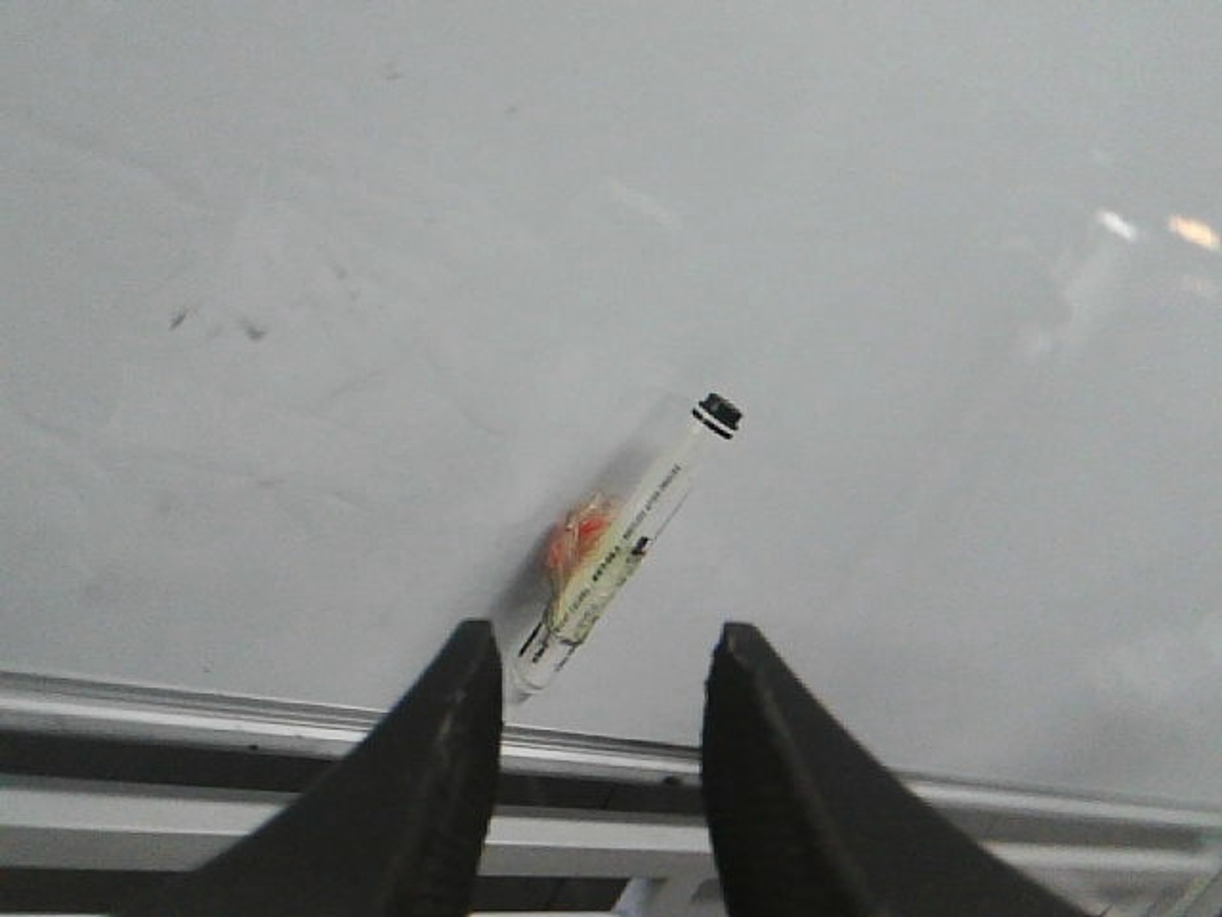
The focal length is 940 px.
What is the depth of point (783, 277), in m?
0.297
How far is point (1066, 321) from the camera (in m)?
0.347
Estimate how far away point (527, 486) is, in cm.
30.3
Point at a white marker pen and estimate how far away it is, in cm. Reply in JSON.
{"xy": [575, 610], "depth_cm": 31.0}
